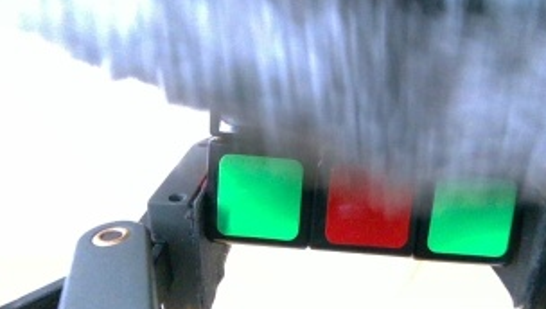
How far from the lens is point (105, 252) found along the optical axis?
0.226 feet

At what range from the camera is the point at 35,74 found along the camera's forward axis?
0.388m

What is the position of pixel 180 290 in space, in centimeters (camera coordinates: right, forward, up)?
(-1.8, 8.0, -2.7)

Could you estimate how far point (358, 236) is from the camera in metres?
0.077

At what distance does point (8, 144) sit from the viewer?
1.103ft

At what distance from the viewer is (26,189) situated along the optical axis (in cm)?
29.3

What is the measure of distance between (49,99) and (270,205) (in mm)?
335

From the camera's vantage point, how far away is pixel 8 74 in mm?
412

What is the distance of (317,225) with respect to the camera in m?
0.078

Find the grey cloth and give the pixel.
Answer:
(396, 56)

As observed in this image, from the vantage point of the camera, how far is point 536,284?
2.80 inches

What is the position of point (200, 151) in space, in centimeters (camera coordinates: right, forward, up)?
(-1.7, 9.7, 0.1)

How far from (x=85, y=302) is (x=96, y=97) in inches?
11.56

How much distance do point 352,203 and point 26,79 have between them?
0.407 m

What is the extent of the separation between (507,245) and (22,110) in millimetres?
392

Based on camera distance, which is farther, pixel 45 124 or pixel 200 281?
pixel 45 124

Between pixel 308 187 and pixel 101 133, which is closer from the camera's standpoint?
pixel 308 187

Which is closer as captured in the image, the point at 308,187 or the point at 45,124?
the point at 308,187
